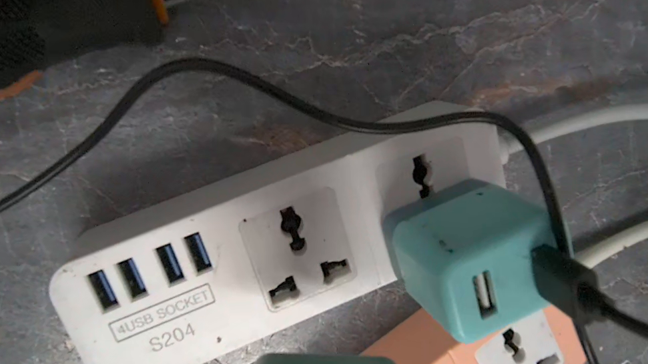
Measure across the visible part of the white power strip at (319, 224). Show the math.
Actual span ≈ 15.7 cm
Opposite edges: (67, 330), (500, 149)
Span in the image = sqrt((500 - 67)^2 + (330 - 149)^2) = 469 px
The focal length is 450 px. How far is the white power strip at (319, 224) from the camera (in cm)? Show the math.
Distance from the camera = focal length * actual span / span in the image = 450 * 15.7 / 469 = 15.1 cm
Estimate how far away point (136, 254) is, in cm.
14.2
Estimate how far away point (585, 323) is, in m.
0.106
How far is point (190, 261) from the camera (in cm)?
14.7
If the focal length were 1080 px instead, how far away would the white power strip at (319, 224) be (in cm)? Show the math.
Distance from the camera = focal length * actual span / span in the image = 1080 * 15.7 / 469 = 36.2 cm
